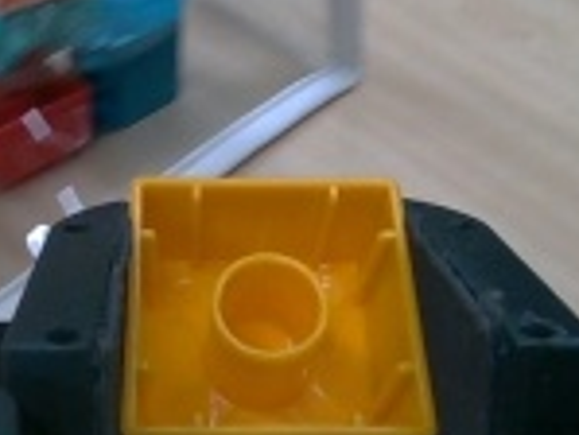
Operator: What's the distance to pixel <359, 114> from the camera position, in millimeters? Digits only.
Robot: 269
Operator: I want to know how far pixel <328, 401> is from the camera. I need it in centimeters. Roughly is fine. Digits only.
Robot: 9
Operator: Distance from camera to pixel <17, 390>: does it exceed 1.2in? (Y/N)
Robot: Y.
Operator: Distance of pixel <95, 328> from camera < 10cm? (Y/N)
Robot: Y.
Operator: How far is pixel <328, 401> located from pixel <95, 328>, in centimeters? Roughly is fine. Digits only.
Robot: 3
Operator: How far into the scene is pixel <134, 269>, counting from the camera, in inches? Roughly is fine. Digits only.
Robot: 4
